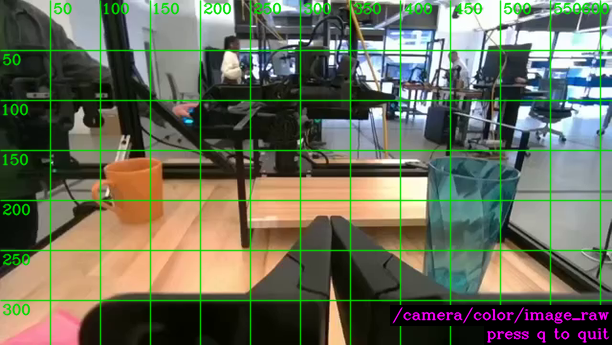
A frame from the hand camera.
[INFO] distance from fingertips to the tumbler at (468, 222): 26.6 centimeters
